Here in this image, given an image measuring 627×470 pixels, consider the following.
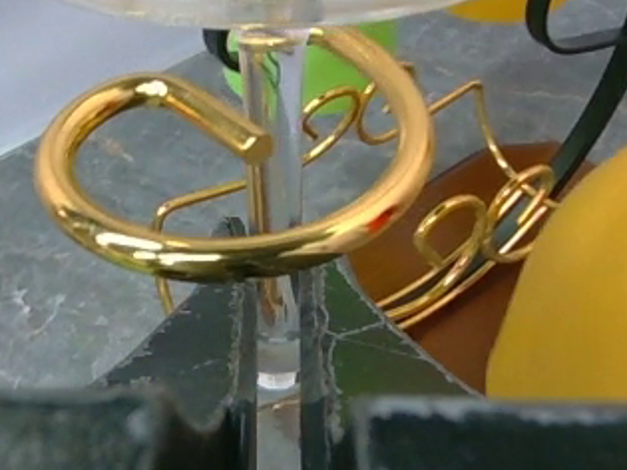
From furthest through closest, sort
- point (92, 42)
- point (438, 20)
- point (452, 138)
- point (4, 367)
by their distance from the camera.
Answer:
point (92, 42), point (438, 20), point (452, 138), point (4, 367)

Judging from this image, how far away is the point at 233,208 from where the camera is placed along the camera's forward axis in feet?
1.529

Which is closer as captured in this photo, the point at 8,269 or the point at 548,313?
the point at 548,313

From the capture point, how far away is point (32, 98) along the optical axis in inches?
23.75

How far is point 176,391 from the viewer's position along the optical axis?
7.6 cm

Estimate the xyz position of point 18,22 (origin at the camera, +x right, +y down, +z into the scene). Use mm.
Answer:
(-219, -157, 559)

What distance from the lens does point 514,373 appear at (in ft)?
0.706

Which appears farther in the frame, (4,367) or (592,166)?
(592,166)

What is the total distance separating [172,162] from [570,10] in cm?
30.1

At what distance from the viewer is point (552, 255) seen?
198 millimetres

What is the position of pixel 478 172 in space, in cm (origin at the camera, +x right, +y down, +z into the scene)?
(9.4, -3.6, 44.5)

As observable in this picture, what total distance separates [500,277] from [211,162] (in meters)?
0.200

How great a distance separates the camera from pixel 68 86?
0.614 m

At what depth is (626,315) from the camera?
17.5 cm

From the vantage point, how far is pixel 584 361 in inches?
7.38

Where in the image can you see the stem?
(279,180)

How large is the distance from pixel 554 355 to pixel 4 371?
0.310 m

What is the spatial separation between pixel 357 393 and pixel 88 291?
38.5 centimetres
